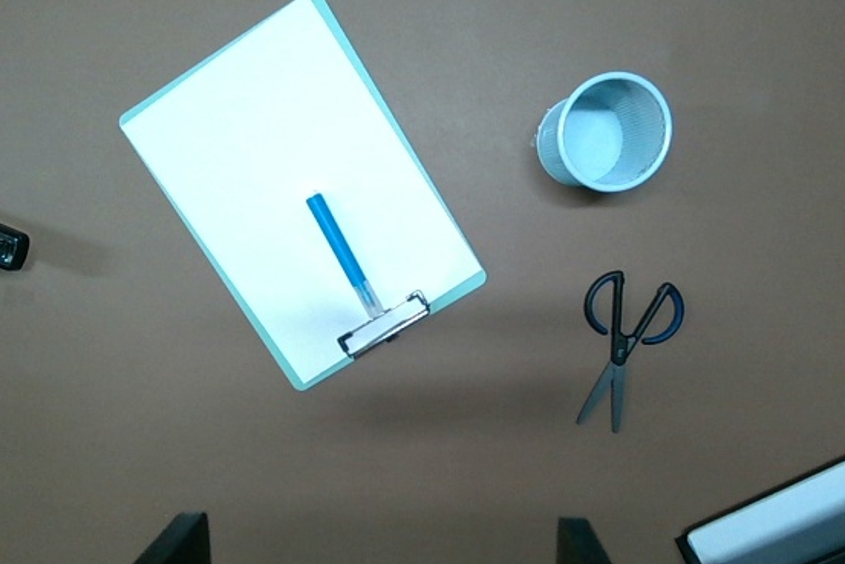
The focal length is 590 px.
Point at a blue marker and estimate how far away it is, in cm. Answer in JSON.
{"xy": [317, 203], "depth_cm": 54.9}
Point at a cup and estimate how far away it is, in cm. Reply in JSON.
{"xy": [602, 138], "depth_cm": 54.3}
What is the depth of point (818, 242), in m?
0.572
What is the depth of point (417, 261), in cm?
57.1
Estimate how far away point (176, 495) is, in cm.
61.8
